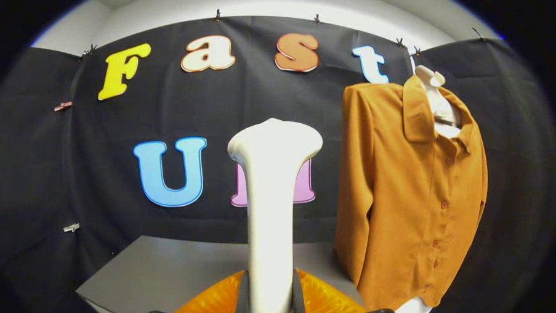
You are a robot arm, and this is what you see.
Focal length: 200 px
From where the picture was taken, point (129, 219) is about 704 mm away.
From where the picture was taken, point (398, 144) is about 314 mm away.
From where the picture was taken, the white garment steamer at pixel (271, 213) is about 128 mm away.
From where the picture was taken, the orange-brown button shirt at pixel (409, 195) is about 308 mm away.
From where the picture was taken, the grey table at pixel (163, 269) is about 306 mm away.
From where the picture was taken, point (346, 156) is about 340 mm away.
